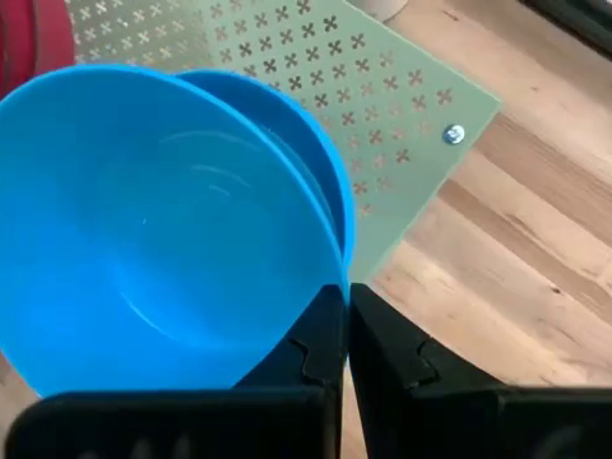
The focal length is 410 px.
Q: how far is the spot at 510,109 from the spot at 476,32 in real life
A: They're about 0.061 m apart.
Q: Can you see whether the spot at 476,32 or the spot at 15,398 is farther from the camera?
A: The more distant is the spot at 15,398.
Q: What's the extra depth of the spot at 588,121 beyond the spot at 342,352?
A: It's 0.221 m deeper.
Q: What is the Euclidean distance between the spot at 342,352 and the spot at 15,398?
A: Just about 0.582 m.
Q: I need to know which is nearer the camera, the spot at 341,335 or the spot at 510,109.
A: Should be the spot at 341,335.
